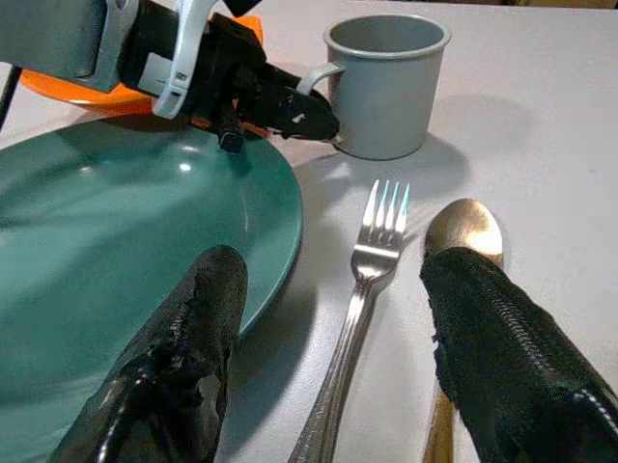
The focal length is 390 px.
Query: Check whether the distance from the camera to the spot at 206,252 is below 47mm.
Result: No
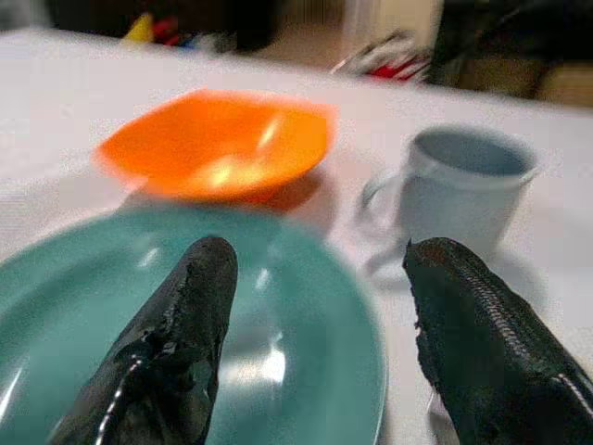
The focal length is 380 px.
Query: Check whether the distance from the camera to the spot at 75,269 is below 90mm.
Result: No
